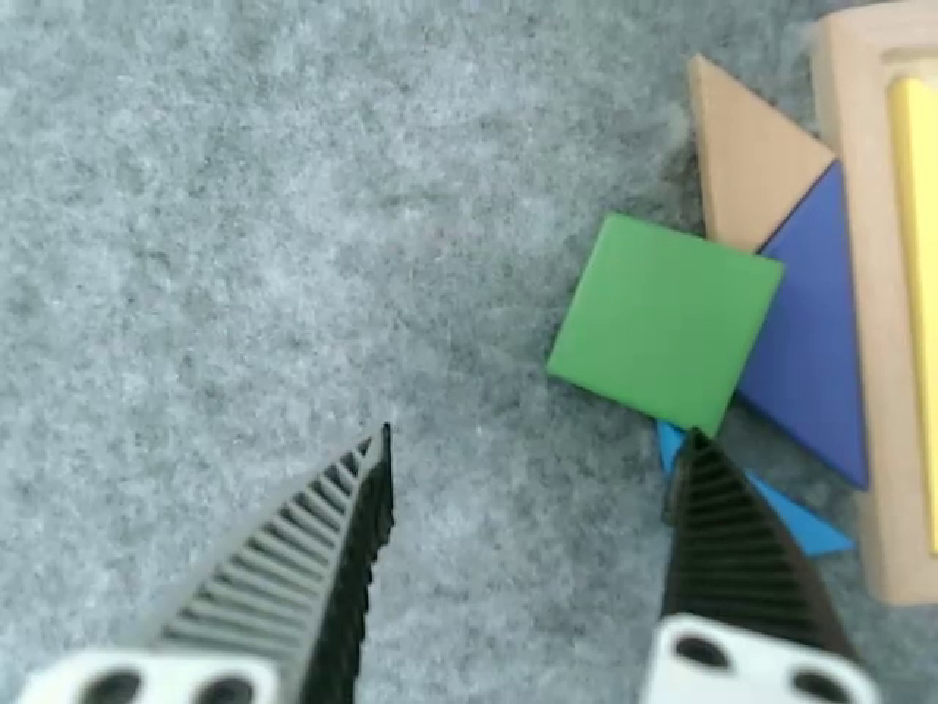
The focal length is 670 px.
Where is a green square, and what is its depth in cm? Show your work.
Pixel: (667, 323)
Edges: (577, 283), (749, 354)
Size in the image = √((749 − 577)² + (354 − 283)²) = 186 px
Physical size ≈ 3.5 cm
Distance = focal length × physical size / size in the image = 670 × 3.5 / 186 = 12.6 cm
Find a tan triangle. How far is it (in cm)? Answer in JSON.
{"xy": [746, 154], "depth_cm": 13.3}
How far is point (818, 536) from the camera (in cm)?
13.3
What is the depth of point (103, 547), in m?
0.154
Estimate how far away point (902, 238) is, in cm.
13.0
